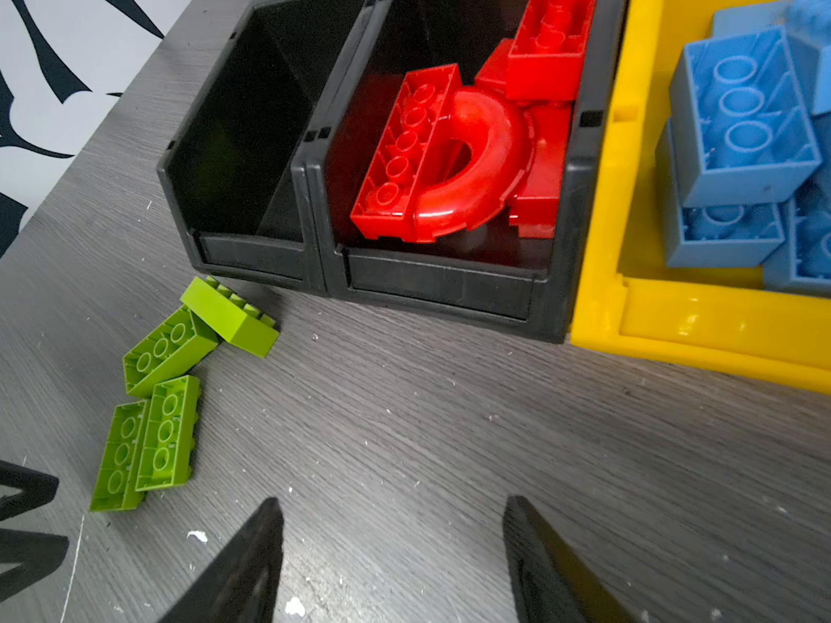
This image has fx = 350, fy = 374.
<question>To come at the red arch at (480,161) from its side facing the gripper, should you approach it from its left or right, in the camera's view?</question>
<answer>left</answer>
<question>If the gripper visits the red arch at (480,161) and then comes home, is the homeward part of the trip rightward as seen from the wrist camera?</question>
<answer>no</answer>
